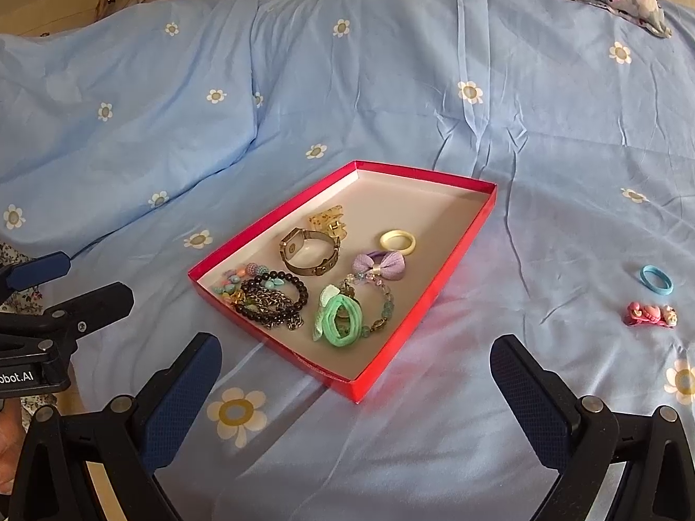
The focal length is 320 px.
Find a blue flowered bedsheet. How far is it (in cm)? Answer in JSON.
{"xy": [153, 129], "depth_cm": 60.8}
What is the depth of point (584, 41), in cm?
38.4
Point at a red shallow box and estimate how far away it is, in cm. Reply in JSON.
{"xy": [444, 210], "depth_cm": 36.5}
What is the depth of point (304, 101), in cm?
69.4
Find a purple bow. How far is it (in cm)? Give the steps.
Pixel: (389, 264)
Opposite edges: (352, 265), (405, 265)
Size in pixels = 405 − 352 = 53 px
Physical size ≈ 4.7 cm
Distance = focal length × physical size ÷ size in pixels = 320 × 4.7 ÷ 53 = 28.4 cm
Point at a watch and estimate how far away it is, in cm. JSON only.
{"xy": [293, 243], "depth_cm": 32.9}
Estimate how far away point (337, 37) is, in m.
0.609
